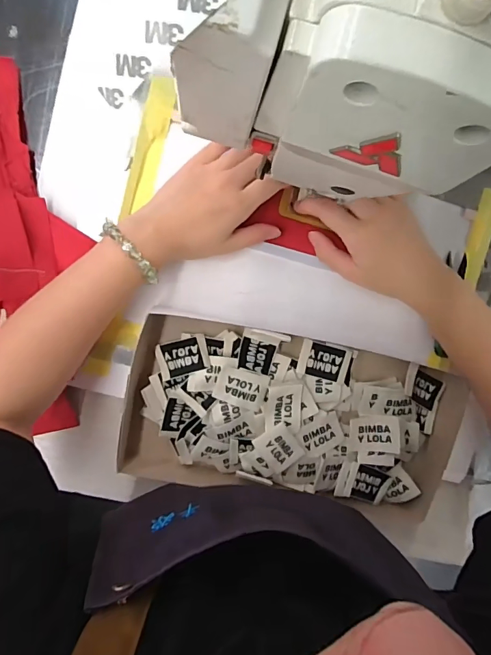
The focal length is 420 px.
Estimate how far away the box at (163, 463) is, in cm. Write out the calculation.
Endpoints: (126, 388), (450, 454)
Physical size ≈ 32.0 cm
Apparent size = √((450 - 126)² + (454 - 388)²) = 331 px
Depth = focal length · physical size / apparent size = 420 · 32.0 / 331 = 40.6 cm
